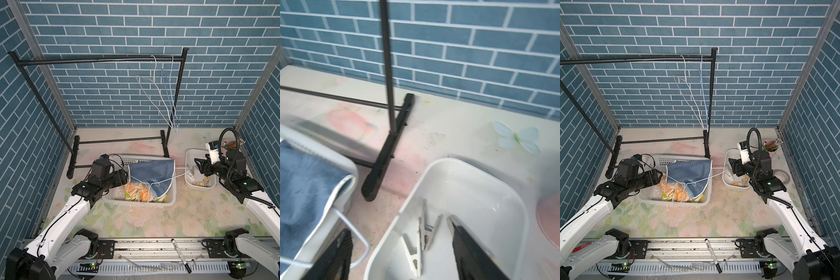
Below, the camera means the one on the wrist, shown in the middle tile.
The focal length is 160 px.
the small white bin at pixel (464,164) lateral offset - Right: 0.120 meters.
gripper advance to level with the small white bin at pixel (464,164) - 0.187 meters.
